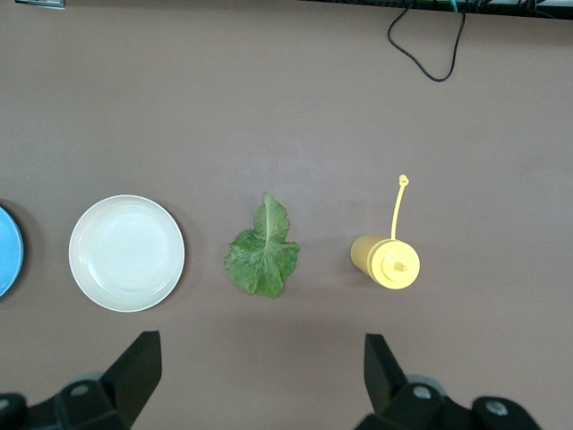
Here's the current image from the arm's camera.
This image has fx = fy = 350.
(1) how wide would u say the cream-white plate at (126,241) is
[millimeters] Return JSON.
Solution: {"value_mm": 193}
(2) How far off is the green lettuce leaf at (260,260) from whoever took this picture in millimeters? Return JSON.
Solution: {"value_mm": 583}
(3) Find the distance between the cream-white plate at (126,241) and the camera. [millimeters] Return JSON.
Solution: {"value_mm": 598}
(4) In three-dimensional space, how far apart are the yellow bottle at (389,260) and the blue plate at (11,237) in millimeters? Return JSON.
Solution: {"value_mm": 625}
